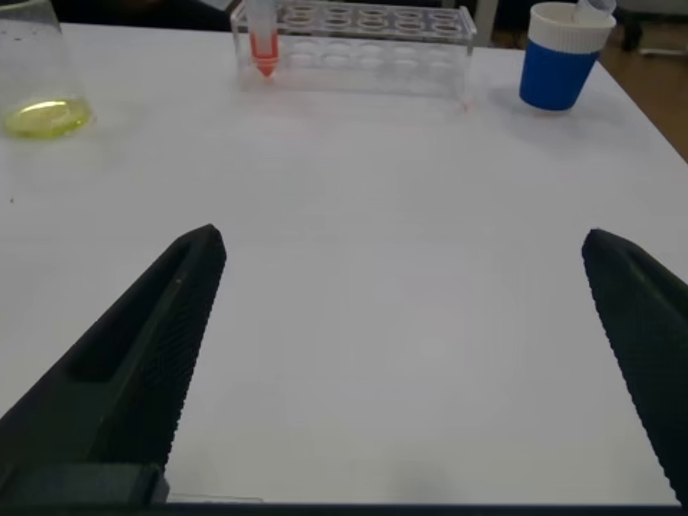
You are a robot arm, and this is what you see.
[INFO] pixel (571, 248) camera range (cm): 33.3
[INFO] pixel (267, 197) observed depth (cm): 37.0
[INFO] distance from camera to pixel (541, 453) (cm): 22.6
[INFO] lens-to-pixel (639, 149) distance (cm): 43.3
